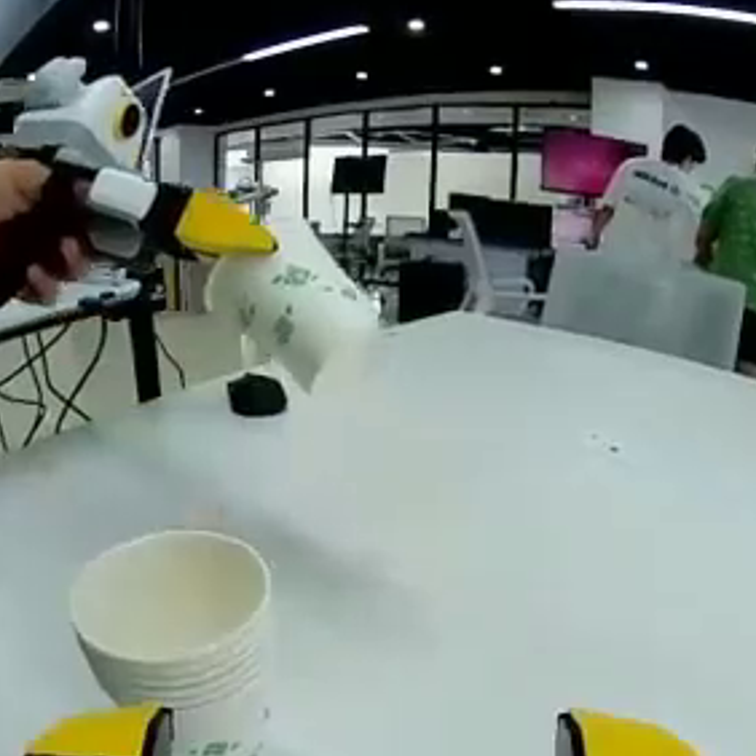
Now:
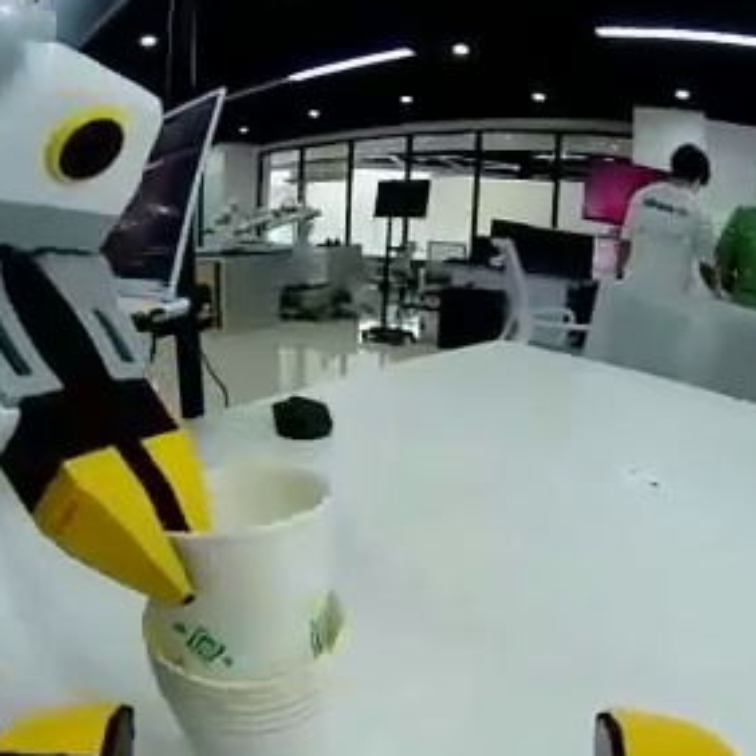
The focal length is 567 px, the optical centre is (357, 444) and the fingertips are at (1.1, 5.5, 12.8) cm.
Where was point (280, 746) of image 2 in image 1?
[206, 722]
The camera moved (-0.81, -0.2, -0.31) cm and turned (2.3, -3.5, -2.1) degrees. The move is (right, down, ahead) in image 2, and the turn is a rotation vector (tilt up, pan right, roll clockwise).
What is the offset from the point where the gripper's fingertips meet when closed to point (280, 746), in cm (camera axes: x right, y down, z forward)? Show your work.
Same point in image 1: (206, 722)
Lens distortion: too large to triangulate
Estimated depth: about 17.6 cm
Right of the camera: about -2.7 cm
Down from the camera: about 10.5 cm
From the fingertips = (right, down, depth) - fingertips = (-2.7, 10.5, 17.6) - (1.1, 5.5, 12.8) = (-3.8, 5.0, 4.8) cm
Between the fingers? no
